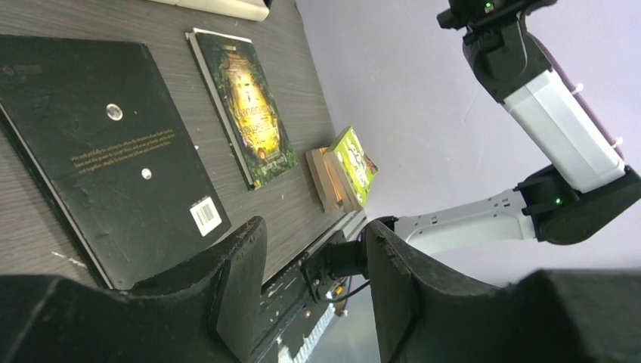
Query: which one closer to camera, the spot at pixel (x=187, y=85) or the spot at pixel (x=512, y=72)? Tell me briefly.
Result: The spot at pixel (x=512, y=72), I think.
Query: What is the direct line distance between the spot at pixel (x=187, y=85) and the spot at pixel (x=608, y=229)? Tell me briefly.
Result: Around 86.8 cm.
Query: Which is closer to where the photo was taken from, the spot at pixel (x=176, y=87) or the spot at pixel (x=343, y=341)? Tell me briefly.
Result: The spot at pixel (x=176, y=87) is in front.
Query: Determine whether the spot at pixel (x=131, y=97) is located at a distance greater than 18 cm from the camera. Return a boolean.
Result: true
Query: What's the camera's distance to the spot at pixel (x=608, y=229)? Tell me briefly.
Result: I'd estimate 69.7 cm.
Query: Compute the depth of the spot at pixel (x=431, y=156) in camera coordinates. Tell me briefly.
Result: Close to 79.6 cm.
